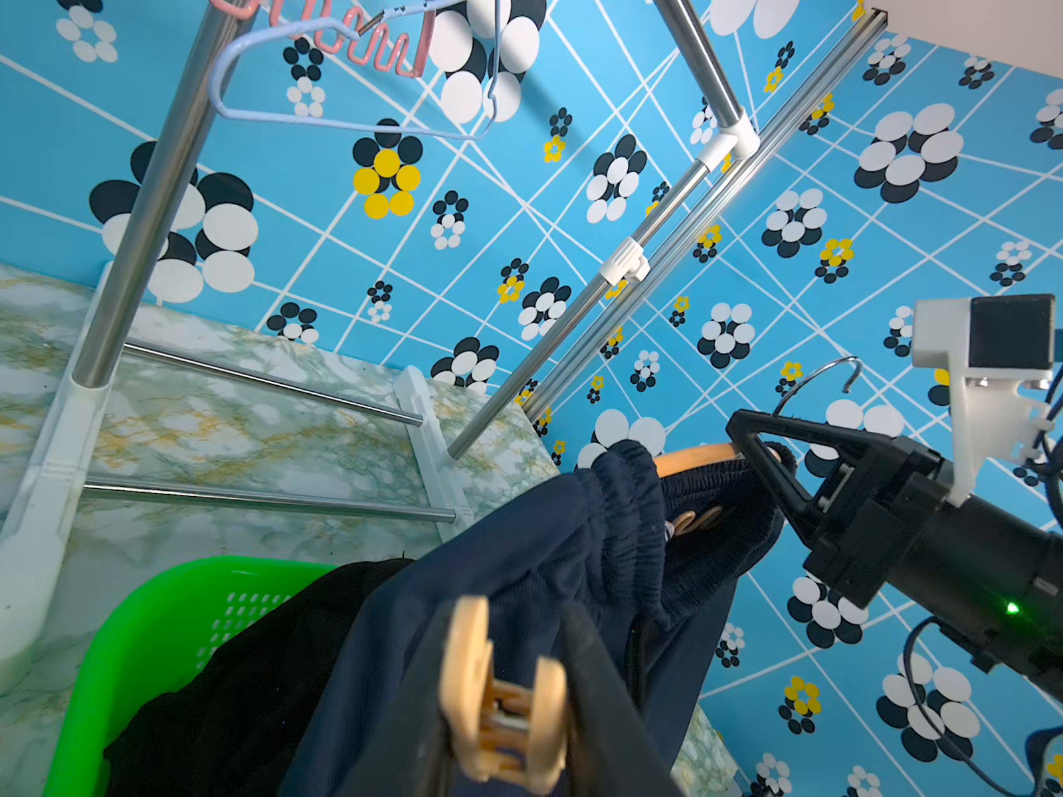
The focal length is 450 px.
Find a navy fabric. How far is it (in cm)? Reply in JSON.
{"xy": [576, 540], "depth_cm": 23.1}
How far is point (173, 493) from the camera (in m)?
0.40
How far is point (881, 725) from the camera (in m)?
0.61
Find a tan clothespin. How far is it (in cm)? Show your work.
Pixel: (505, 720)
Edges: (439, 693), (566, 697)
Apparent size = √((566 - 439)² + (697 - 693)²) = 127 px
Real size ≈ 1.9 cm
Distance = focal length × real size / apparent size = 450 × 1.9 / 127 = 6.7 cm
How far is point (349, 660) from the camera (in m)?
0.18
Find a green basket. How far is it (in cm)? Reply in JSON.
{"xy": [159, 637], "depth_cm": 27.4}
